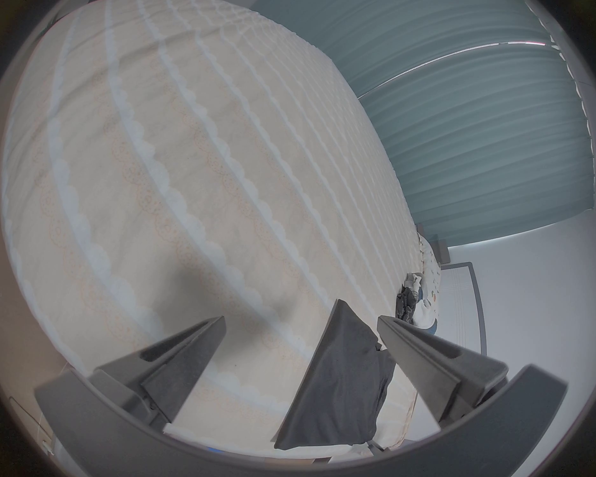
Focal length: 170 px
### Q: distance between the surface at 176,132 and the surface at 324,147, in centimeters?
About 27.8 cm.

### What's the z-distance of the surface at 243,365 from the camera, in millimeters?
I'd say 130 mm.

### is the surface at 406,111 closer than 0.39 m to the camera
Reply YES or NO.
NO

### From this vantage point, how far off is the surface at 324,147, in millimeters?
Looks like 319 mm.

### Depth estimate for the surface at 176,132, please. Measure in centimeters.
Around 12.2 cm.

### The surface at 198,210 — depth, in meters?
Depth: 0.133 m.

